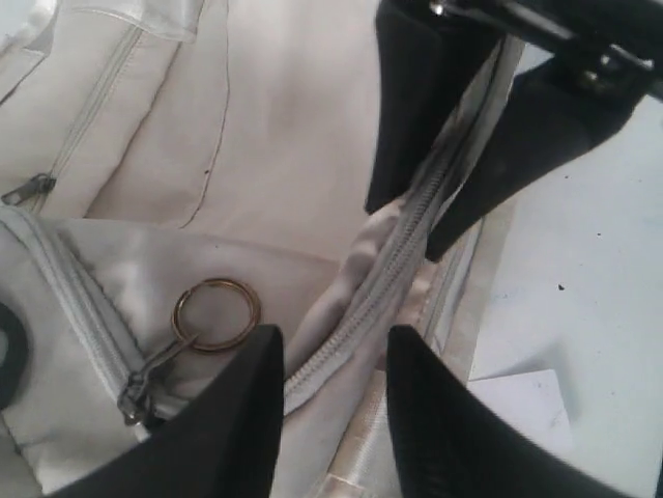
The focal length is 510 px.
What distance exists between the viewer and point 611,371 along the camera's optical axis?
0.340 meters

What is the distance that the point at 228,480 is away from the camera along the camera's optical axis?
6.4 cm

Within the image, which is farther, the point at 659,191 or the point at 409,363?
the point at 659,191

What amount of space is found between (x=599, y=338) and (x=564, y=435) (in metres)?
0.070

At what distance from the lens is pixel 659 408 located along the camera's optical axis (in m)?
0.330

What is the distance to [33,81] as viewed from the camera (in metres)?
0.372

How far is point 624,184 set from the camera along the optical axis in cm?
39.2

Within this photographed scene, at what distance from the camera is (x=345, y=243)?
1.111 feet

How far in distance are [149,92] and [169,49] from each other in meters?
0.039

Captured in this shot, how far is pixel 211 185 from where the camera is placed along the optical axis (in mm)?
358

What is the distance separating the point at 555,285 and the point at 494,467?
0.330 meters

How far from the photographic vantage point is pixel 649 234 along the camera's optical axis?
37.7cm

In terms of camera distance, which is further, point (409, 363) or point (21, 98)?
point (21, 98)

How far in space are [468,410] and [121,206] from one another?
0.330 m

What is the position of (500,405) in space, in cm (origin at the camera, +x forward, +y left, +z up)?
(33.2, -11.0, -11.6)

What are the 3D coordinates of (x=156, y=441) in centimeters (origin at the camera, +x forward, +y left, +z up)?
(7.2, 2.4, -3.0)
